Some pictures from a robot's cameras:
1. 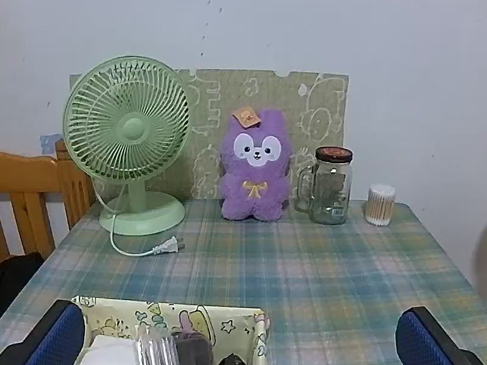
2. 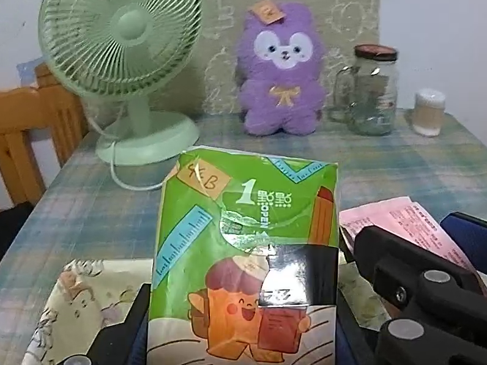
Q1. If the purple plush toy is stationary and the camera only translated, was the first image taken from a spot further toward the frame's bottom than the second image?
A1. no

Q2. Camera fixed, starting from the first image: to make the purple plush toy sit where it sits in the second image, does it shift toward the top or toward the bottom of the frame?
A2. toward the top

